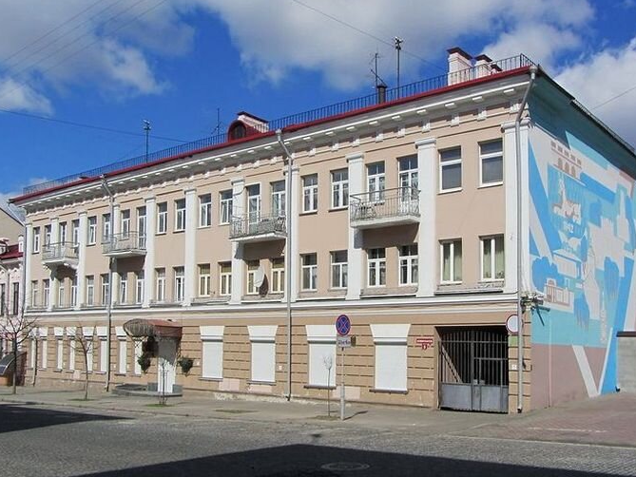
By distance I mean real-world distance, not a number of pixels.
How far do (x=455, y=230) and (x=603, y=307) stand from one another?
7989 millimetres

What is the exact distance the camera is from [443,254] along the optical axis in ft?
81.9

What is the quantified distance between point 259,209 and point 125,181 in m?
9.49

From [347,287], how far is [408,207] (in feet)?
13.1

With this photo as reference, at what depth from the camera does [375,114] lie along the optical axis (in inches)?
1045

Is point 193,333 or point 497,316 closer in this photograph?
point 497,316

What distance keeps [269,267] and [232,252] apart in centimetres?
219

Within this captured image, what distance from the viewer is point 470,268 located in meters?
24.0

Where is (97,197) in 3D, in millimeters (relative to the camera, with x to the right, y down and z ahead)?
(-11429, -2144, 39556)

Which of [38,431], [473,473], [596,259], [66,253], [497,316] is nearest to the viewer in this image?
[473,473]

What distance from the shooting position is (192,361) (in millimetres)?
32798

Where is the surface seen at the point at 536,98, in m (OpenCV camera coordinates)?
(6.80, -4.36, 23.74)

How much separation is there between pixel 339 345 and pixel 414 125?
27.1 ft

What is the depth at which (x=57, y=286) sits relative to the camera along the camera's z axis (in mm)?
41946

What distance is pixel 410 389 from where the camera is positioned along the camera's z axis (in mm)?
24906

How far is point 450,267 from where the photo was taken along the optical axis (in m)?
24.7

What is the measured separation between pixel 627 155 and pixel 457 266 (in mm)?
11867

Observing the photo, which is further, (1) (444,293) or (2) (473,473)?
(1) (444,293)

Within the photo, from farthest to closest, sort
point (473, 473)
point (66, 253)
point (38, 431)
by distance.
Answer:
1. point (66, 253)
2. point (38, 431)
3. point (473, 473)

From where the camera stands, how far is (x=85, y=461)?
13.0 m

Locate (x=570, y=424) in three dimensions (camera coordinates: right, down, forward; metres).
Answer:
(6.32, 4.65, 19.11)

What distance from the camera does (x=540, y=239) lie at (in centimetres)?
2378

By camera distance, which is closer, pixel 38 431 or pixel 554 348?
pixel 38 431
